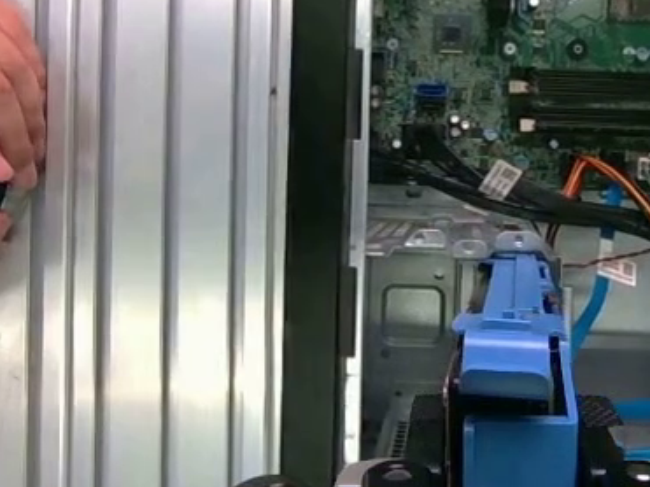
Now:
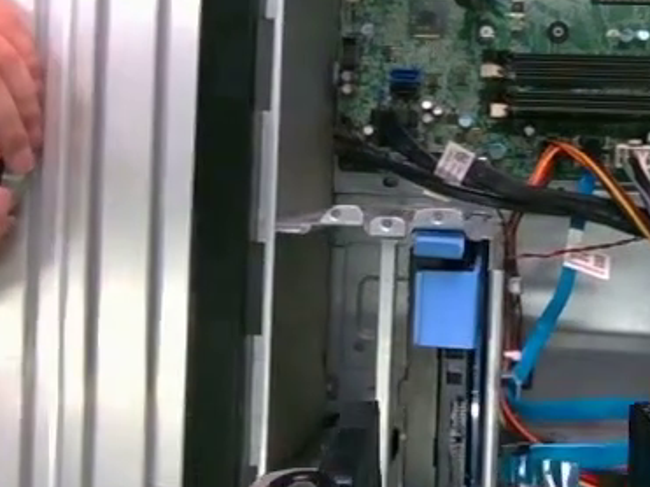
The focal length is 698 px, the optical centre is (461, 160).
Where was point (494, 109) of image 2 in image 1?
[524, 124]
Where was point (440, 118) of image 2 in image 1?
[466, 131]
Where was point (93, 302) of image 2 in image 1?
[103, 317]
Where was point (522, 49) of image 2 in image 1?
[544, 65]
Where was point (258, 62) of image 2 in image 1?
[348, 91]
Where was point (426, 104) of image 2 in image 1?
[454, 118]
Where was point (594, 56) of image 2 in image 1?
[612, 73]
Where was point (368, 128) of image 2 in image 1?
[397, 142]
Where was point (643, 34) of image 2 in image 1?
out of view
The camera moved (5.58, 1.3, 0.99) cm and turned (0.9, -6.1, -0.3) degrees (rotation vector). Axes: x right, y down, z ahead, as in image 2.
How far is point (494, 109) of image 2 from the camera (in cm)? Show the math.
In image 1: (524, 124)
Lens distortion: small
Without the rotation = (524, 124) rotated by (-0.9, 6.1, 0.3) degrees = (600, 135)
Parallax in x = 600 - 494 = 106 px
Pixels from centre = 600 - 461 = 139 px
Depth = (focal length * move right - pixels from centre * move ahead) / parallax = (698 * 5.58 - 139 * 0.99) / 106 = (3894.84 - 137.61) / 106 = 3757.23 / 106 = 35.4 cm
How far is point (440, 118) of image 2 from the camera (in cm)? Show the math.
In image 1: (466, 131)
Lens distortion: small
Without the rotation = (466, 131) rotated by (-0.9, 6.1, 0.3) degrees = (541, 142)
Parallax in x = 541 - 440 = 101 px
Pixels from centre = 541 - 461 = 80 px
Depth = (focal length * move right - pixels from centre * move ahead) / parallax = (698 * 5.58 - 80 * 0.99) / 101 = (3894.84 - 79.2) / 101 = 3815.64 / 101 = 37.8 cm
